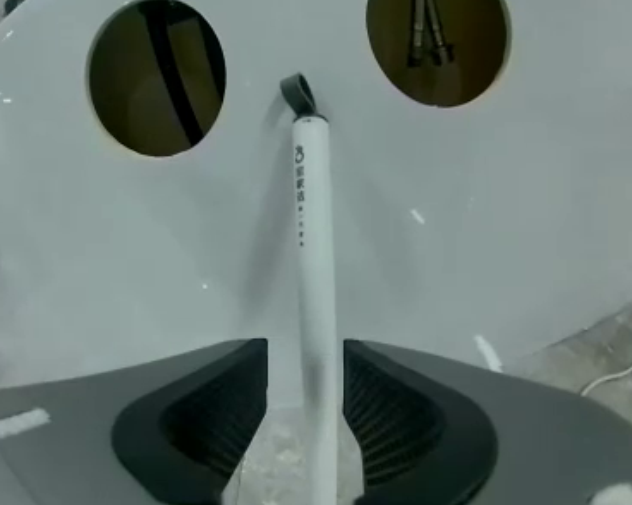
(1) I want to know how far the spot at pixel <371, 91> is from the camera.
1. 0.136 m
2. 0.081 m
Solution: 1
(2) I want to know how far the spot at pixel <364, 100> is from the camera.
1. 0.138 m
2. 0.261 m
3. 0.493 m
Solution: 1
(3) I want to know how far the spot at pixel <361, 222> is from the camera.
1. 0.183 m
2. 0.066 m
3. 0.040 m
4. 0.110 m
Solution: 1
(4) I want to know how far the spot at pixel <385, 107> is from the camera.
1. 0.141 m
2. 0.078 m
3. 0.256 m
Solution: 1
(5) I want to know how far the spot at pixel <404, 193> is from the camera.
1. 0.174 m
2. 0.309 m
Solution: 1
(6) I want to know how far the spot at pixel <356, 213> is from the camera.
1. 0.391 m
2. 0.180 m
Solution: 2
